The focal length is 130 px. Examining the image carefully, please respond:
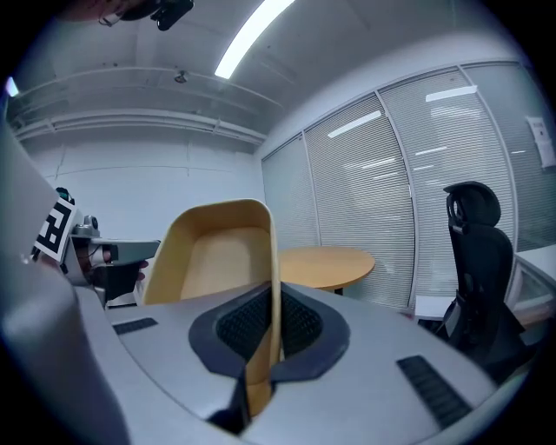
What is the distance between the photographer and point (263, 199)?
8.443 feet

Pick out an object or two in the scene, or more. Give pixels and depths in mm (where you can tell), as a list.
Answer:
- table [325,264]: 898 mm
- container [217,257]

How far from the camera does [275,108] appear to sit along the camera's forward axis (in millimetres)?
2087

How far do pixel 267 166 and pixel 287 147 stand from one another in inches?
23.94

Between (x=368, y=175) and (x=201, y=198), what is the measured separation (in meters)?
2.398

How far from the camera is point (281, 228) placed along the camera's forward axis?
2.271m

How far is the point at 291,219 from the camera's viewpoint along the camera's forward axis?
206.9 centimetres

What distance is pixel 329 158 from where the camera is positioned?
1491mm

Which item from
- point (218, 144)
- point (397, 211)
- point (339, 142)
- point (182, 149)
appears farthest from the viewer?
point (218, 144)

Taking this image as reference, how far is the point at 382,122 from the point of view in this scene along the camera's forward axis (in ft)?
3.145

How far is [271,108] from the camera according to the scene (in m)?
2.168

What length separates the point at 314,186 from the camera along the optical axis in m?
1.708

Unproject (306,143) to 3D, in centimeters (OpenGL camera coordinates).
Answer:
(39.8, 110.1, -172.2)

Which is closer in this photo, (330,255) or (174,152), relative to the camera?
(330,255)

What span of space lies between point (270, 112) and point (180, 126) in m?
1.695

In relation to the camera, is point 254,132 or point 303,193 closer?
point 303,193

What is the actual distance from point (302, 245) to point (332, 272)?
1.183m

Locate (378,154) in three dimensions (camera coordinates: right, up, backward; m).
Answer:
(1.020, 0.673, -1.071)
